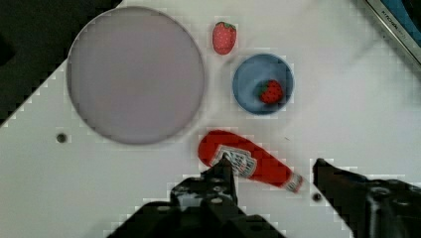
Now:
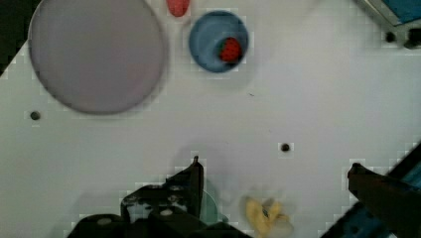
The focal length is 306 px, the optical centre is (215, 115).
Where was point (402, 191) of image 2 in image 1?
on the gripper
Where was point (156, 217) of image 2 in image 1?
on the gripper
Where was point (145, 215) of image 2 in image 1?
on the gripper
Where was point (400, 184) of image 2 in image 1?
on the gripper
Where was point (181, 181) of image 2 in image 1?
on the gripper
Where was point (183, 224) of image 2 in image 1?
on the gripper
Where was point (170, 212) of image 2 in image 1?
on the gripper
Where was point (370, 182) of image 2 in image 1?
on the gripper
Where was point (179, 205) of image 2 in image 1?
on the gripper
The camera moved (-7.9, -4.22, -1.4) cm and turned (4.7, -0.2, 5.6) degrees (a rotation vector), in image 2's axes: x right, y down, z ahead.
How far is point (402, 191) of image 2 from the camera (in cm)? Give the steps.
Same point in image 1: it moves with the camera, so can't triangulate
Depth ≈ 12.5 cm
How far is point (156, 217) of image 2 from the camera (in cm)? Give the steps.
Same point in image 1: it moves with the camera, so can't triangulate
Depth ≈ 9.8 cm
